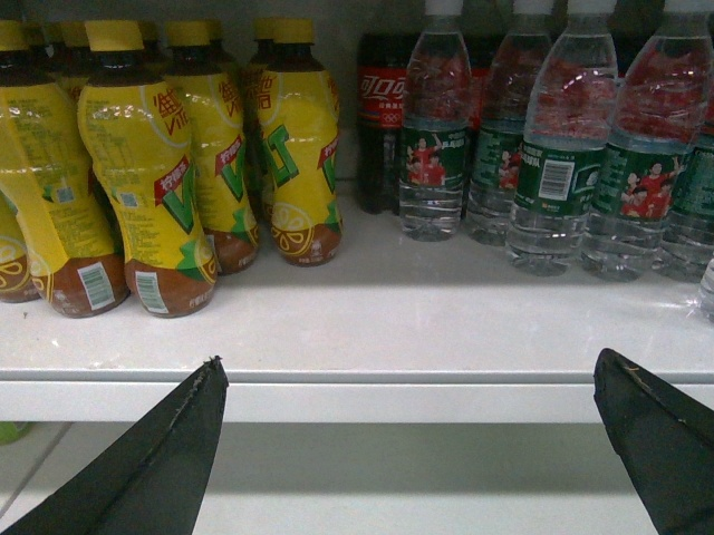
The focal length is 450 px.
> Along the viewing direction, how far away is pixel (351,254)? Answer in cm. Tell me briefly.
Estimated at 44.6 cm.
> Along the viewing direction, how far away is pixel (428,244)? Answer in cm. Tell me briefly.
Estimated at 46.7 cm.
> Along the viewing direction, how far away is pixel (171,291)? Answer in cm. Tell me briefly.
Estimated at 33.2 cm.
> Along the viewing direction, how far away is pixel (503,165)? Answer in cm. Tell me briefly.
Estimated at 41.9 cm.
